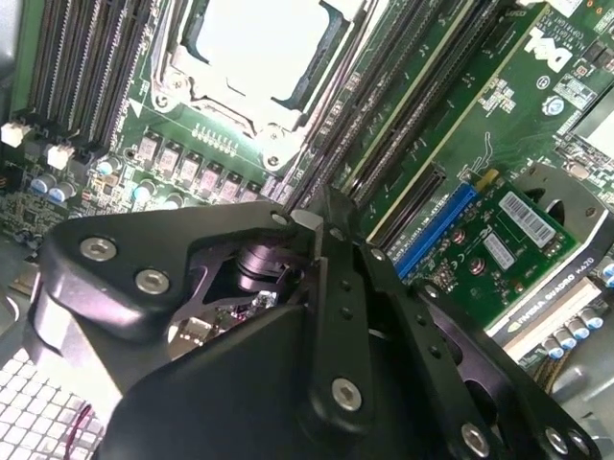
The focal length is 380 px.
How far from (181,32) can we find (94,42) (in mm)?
39

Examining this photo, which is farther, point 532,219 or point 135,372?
point 532,219

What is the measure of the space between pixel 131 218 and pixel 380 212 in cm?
12.6

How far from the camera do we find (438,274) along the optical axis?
17.0cm

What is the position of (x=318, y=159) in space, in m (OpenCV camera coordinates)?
(0.006, -0.032, 0.178)

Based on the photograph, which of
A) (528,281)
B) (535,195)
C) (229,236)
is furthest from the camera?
(535,195)

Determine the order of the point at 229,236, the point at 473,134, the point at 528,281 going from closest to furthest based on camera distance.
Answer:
the point at 229,236, the point at 528,281, the point at 473,134

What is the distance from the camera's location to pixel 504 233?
0.145 m

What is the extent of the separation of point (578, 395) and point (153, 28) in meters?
0.286

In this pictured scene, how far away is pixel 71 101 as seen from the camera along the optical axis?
0.556 feet

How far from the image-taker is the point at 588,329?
21.1cm

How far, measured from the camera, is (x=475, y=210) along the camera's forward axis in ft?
0.550

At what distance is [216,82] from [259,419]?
0.451 ft

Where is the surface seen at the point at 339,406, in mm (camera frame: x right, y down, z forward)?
(5, 29, 62)

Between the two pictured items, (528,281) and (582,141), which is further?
(582,141)

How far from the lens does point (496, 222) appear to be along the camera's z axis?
0.151m

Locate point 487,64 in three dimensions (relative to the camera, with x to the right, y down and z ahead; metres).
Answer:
(0.066, -0.059, 0.136)

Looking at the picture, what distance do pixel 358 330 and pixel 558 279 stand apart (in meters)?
0.081

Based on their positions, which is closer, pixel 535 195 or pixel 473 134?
pixel 535 195

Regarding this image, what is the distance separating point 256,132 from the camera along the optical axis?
171 mm

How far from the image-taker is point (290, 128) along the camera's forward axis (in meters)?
0.167

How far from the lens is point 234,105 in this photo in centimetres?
16.4

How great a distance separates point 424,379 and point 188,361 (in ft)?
0.153
